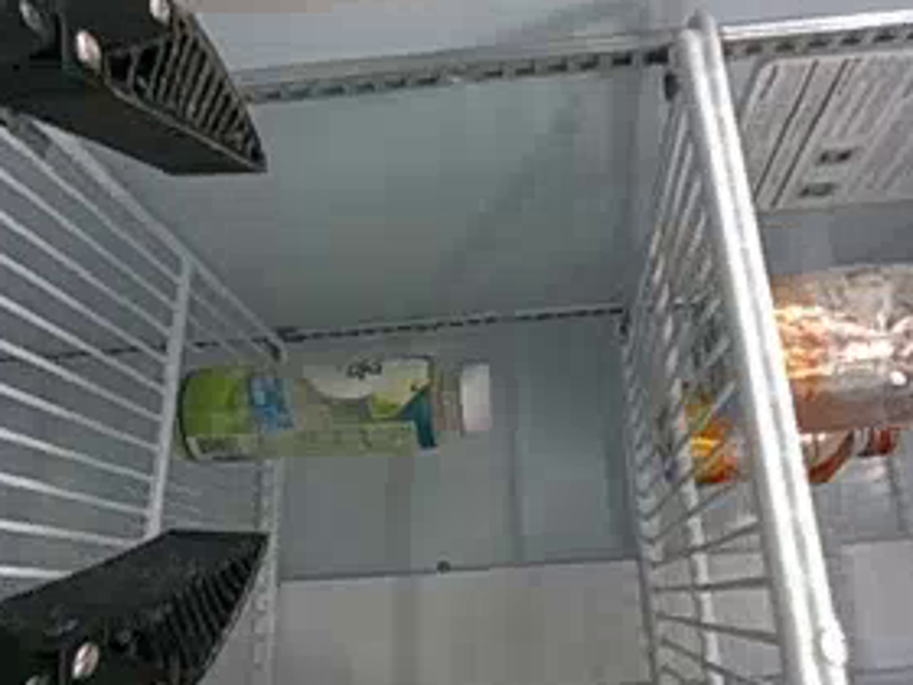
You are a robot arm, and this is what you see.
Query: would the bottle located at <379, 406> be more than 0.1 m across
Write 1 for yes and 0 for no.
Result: 0
